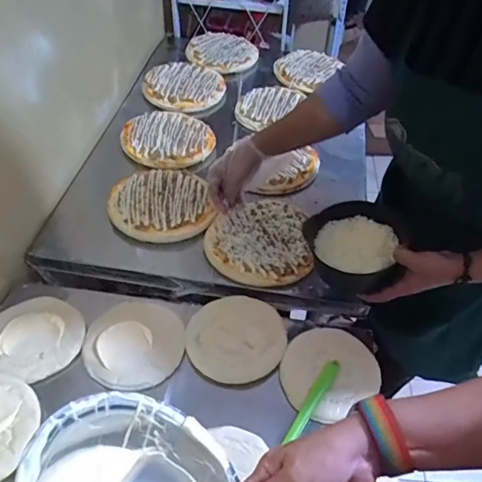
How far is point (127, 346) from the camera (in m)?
0.69
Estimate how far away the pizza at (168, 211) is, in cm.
91.4
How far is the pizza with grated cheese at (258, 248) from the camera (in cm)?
85.2
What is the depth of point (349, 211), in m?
0.68
